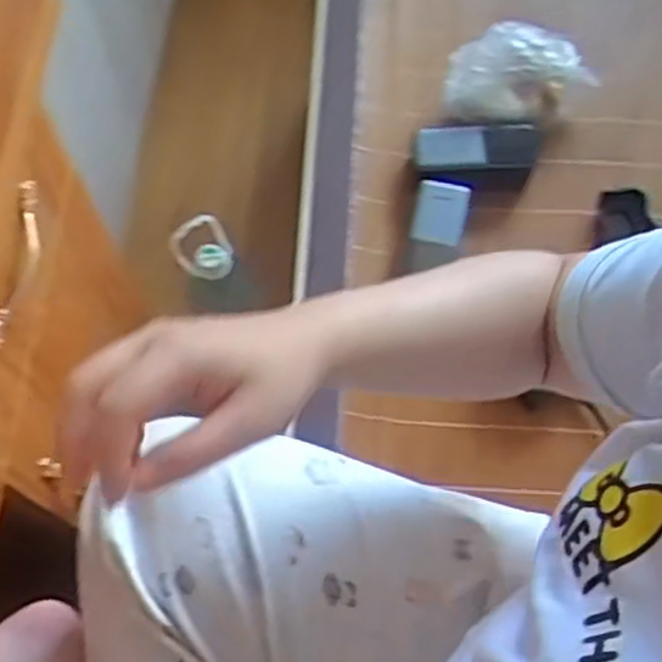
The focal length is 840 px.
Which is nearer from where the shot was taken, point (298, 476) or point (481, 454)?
point (298, 476)

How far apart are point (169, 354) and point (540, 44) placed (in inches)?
25.64

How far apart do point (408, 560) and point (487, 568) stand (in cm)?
5.6

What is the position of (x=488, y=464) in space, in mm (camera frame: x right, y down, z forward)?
(149, 126, 809)

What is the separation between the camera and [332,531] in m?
0.600

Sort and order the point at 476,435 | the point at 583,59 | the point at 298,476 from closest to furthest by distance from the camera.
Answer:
the point at 298,476, the point at 476,435, the point at 583,59

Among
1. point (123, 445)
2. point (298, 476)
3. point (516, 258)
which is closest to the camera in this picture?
point (123, 445)

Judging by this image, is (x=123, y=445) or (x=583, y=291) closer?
(x=123, y=445)

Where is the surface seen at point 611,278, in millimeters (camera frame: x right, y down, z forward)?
(158, -30, 480)

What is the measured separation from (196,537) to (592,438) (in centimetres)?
43.3

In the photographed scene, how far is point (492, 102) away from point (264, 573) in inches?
21.28

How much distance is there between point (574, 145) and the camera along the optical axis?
0.903m

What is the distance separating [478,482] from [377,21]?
507 mm

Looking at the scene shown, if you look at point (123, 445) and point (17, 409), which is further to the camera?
point (17, 409)

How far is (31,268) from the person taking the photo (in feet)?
2.127

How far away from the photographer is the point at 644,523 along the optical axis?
0.373m

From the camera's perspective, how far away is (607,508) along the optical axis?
39.6 centimetres

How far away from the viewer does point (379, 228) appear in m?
0.895

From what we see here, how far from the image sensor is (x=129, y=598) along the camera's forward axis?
58.4cm

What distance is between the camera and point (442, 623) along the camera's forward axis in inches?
22.68

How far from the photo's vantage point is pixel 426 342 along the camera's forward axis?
0.482 m

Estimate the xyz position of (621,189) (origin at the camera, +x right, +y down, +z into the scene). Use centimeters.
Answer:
(30.6, -15.0, 89.7)

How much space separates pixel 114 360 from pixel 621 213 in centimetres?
64.8
